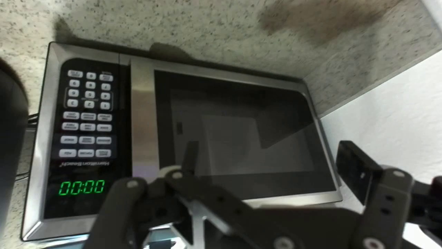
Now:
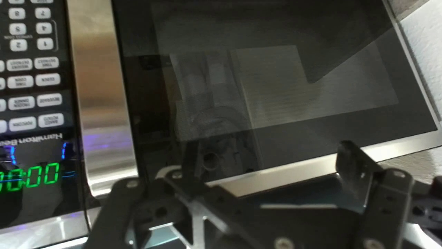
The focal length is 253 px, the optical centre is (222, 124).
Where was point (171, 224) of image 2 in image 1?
on the gripper
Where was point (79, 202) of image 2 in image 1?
hidden
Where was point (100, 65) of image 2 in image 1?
[145, 126]
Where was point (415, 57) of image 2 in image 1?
[327, 143]
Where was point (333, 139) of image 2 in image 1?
[271, 188]
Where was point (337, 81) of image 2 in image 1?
[277, 151]
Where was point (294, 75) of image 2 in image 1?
[251, 144]
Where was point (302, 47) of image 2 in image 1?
[258, 127]
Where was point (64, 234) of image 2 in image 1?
hidden
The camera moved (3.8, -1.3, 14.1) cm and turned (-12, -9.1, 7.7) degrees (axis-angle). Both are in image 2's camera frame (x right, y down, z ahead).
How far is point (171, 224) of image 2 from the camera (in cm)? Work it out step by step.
Same point in image 1: it moves with the camera, so can't triangulate
Depth by eye ≈ 11.6 cm
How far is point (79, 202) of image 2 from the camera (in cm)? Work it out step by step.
Same point in image 1: hidden, so can't triangulate
Depth by eye ≈ 18.7 cm
